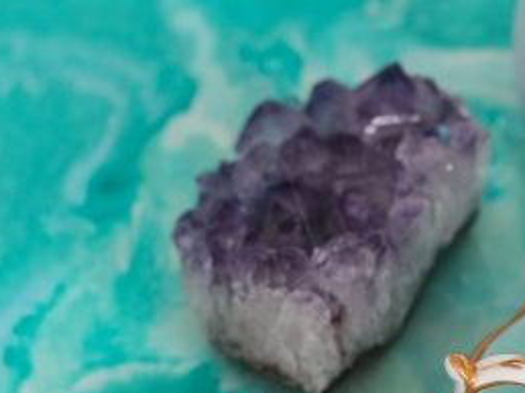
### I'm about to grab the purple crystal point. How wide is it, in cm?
5.2

